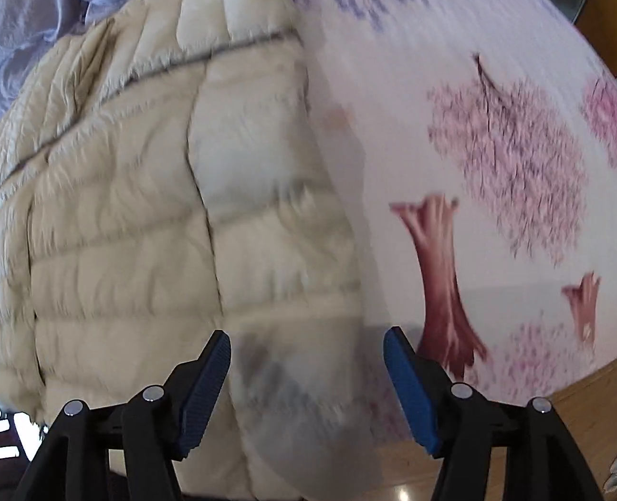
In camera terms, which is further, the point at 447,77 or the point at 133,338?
the point at 447,77

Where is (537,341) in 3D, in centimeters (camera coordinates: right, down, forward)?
(13.9, 5.4, 13.2)

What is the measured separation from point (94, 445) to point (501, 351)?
18.8 centimetres

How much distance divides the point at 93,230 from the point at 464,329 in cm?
23.9

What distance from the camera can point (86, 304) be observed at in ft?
0.52

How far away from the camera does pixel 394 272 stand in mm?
148

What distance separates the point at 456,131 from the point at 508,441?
0.18 metres

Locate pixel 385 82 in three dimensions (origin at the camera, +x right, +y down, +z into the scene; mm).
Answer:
(53, -116, 174)

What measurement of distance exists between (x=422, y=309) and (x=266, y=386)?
8.6 centimetres

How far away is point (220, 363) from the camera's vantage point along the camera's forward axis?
0.10m

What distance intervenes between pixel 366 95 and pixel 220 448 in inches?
8.87

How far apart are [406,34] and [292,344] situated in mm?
235

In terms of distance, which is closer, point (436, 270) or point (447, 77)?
point (436, 270)

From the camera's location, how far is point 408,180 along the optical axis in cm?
16.1

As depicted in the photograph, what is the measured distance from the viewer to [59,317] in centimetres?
16.4

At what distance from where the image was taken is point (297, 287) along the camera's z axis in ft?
0.42

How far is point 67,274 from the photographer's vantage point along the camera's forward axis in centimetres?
16.4

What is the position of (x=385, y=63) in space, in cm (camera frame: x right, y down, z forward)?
(5.6, -13.6, 17.6)

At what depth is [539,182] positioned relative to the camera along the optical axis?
152 mm

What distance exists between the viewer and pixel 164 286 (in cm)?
14.8
